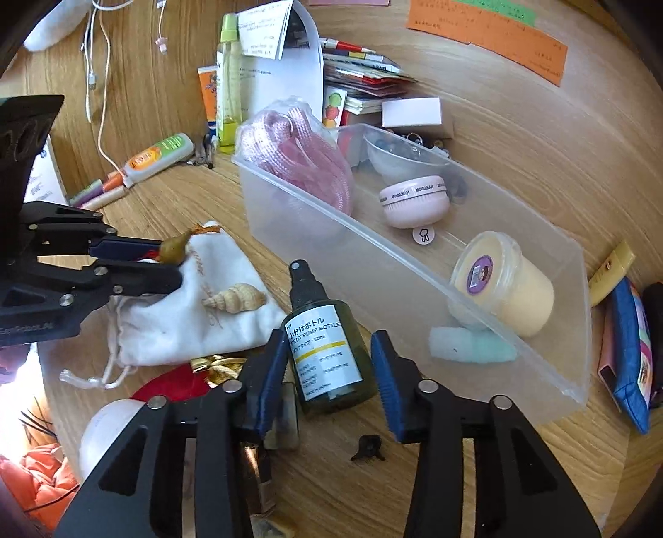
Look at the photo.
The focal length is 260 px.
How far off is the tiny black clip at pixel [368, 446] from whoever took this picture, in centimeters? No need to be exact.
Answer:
It's roughly 11 cm from the lens.
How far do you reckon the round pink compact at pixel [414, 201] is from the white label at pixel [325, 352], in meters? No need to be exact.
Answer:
They're about 0.14 m apart.
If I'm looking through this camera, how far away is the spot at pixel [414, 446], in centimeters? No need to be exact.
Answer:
Approximately 12 cm.
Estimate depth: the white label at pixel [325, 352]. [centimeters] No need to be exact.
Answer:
Maybe 11 cm.
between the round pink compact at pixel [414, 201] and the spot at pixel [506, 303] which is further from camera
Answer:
The farther one is the round pink compact at pixel [414, 201].
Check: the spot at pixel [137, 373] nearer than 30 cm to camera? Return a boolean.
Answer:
true
